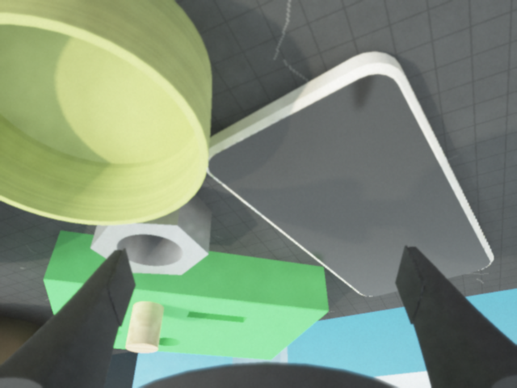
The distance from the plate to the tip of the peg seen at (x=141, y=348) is 1.9 centimetres.
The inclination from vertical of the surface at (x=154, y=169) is 2 deg.
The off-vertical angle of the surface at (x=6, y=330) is 47 deg.
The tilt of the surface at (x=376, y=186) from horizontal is 0 deg.
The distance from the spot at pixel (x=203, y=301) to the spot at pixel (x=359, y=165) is 9.7 centimetres.
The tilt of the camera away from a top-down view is 52 deg.
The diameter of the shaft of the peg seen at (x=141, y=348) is 1.4 centimetres.
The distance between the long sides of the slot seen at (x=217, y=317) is 0.8 centimetres.
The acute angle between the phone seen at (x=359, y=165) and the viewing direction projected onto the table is 35 deg.
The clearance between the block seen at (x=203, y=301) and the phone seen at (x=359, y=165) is 0.6 centimetres.
